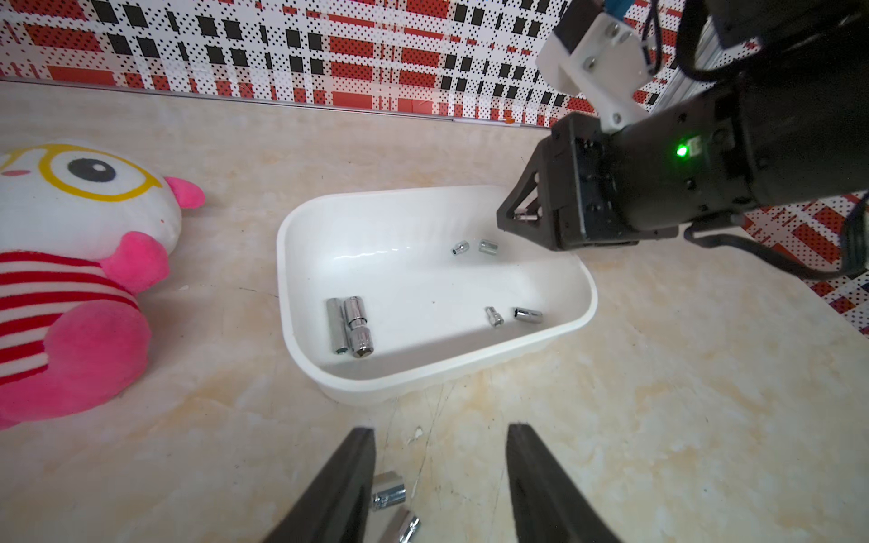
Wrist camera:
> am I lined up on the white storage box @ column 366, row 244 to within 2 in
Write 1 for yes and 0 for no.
0
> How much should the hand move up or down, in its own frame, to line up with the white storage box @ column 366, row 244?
down 2.9 cm
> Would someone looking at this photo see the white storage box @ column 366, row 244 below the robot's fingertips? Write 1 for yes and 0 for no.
0
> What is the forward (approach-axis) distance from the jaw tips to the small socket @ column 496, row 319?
17.5 cm
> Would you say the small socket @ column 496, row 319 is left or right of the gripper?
right
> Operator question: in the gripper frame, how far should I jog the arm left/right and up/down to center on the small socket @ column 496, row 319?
right 5.4 cm, then down 8.4 cm
